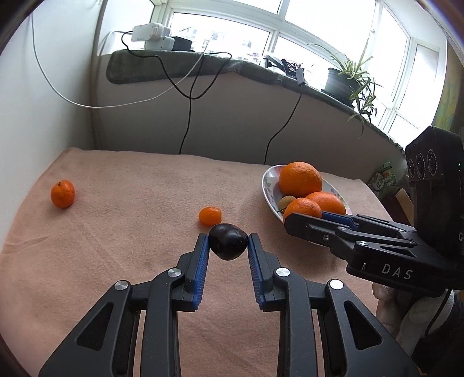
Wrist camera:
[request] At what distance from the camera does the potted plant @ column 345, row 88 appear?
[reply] 44.4 centimeters.
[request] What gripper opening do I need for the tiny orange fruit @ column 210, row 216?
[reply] 2.8 centimeters.
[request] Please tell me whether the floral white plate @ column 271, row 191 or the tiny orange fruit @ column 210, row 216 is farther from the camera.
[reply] The floral white plate.
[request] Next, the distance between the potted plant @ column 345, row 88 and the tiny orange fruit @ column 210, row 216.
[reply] 62.7 centimeters.
